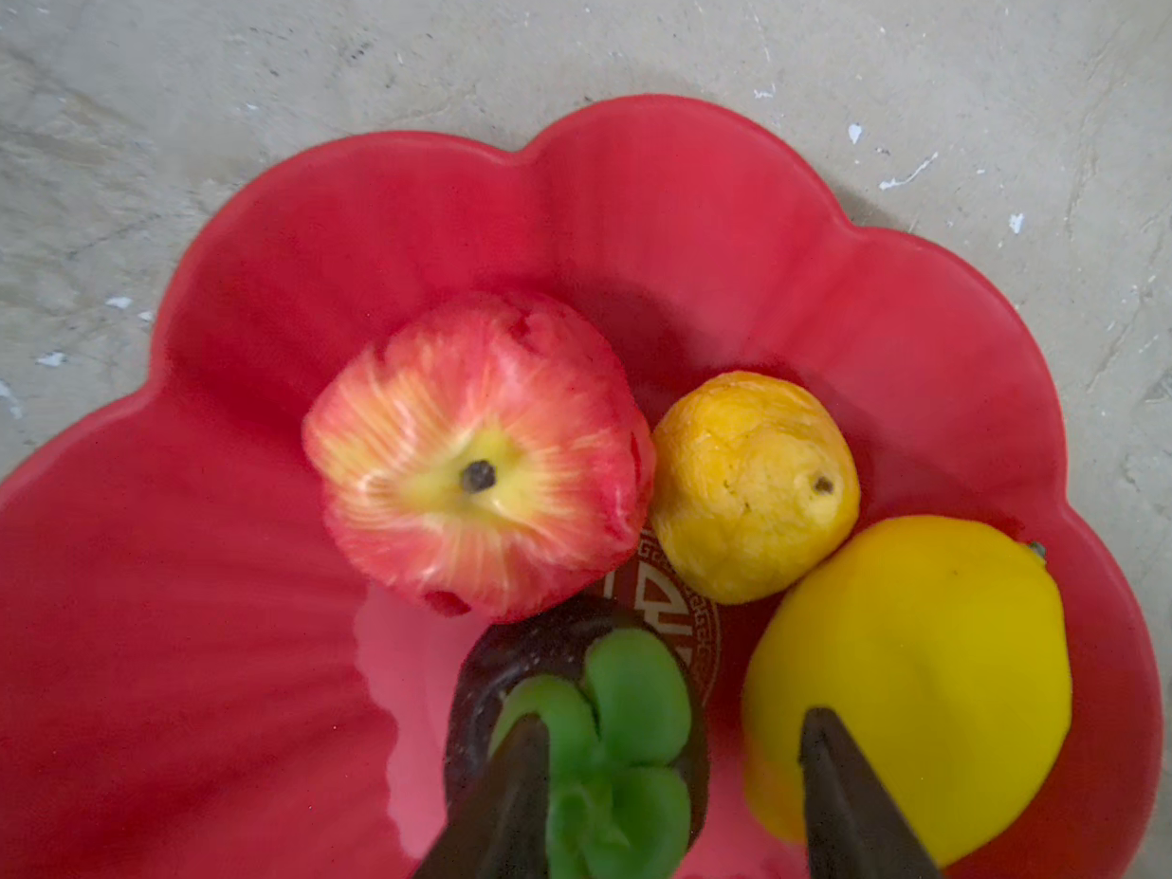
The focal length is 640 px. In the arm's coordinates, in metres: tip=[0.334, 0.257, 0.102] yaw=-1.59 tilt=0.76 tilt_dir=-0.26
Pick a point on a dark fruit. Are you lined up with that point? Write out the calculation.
Dark fruit: pixel (480, 686)
Going straight down, the gripper lands at: (631, 713)
Offset right in the image ≈ -0.029 m
Offset up in the image ≈ 0.002 m
Image right, in the arm's axes = (cos(yaw), sin(yaw)) = (cos(-1.59), sin(-1.59)) = (-0.019, -1.000)
Image up, in the arm's axes = (-sin(yaw), cos(yaw)) = (1.000, -0.019)
Move = offset right × image right + offset up × image up = -0.029 × (-0.019, -1.000) + 0.002 × (1.000, -0.019) = (0.003, 0.029) m
Goal = tip + move = (0.334, 0.257) + (0.003, 0.029) = (0.337, 0.286) m
Distance to move = √(0.003² + 0.029²) = 0.029 m
Lined up (within 0.02 m)? 0.029 ≥ 0.02, so no
